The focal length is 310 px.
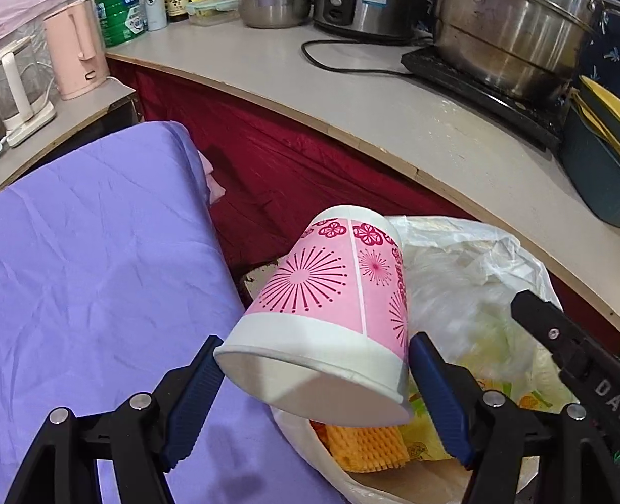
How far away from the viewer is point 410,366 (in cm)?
10.5

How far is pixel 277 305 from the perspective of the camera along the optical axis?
4.09 inches

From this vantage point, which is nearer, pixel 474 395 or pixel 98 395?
pixel 474 395

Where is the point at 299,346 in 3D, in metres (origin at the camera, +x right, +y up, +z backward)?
(-0.003, -0.028, -0.089)

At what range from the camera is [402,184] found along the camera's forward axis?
0.349m

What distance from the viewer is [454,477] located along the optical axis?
0.191 meters

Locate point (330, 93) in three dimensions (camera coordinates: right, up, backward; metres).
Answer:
(0.027, 0.214, -0.382)

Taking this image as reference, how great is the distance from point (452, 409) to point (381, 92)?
427 mm

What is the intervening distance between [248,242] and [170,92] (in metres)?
0.447

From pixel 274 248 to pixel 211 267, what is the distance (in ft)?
1.760

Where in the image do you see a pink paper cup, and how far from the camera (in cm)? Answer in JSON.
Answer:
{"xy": [335, 300], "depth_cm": 10.3}

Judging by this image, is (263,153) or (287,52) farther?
(263,153)

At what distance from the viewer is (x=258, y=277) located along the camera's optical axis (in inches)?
20.63

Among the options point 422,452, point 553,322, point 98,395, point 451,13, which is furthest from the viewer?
point 451,13

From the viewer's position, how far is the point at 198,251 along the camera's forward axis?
27.4 cm

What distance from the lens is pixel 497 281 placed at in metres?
0.243

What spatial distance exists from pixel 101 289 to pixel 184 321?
0.304 ft

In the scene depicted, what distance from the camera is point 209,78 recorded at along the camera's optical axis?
1.342ft
